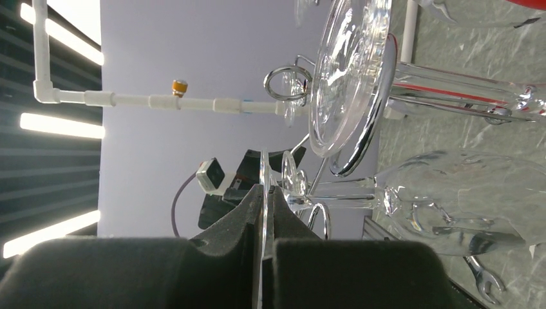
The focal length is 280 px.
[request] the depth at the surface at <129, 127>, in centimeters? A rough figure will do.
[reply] 88 centimeters
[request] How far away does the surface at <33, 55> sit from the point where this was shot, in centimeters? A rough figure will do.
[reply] 209 centimeters
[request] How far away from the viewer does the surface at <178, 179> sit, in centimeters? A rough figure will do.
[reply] 90 centimeters
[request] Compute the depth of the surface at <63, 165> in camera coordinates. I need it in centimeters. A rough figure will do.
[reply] 251 centimeters
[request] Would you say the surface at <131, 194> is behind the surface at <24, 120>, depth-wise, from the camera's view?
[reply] Nope
